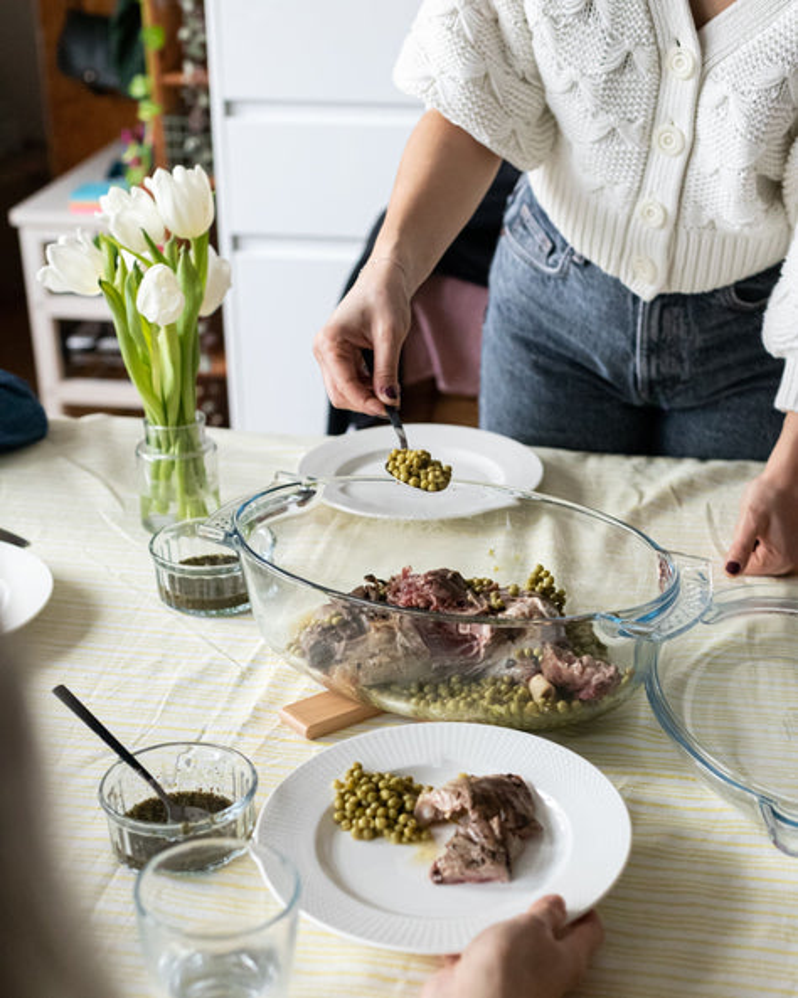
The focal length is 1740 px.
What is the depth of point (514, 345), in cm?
188.1
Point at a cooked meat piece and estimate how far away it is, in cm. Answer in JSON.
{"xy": [480, 825], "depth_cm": 116.8}
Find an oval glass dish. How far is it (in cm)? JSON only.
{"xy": [460, 598], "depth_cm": 139.3}
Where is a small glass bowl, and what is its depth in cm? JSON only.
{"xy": [175, 780], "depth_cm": 123.3}
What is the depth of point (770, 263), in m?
1.716
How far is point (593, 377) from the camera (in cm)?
185.1
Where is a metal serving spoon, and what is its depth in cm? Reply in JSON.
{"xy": [130, 759], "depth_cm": 120.6}
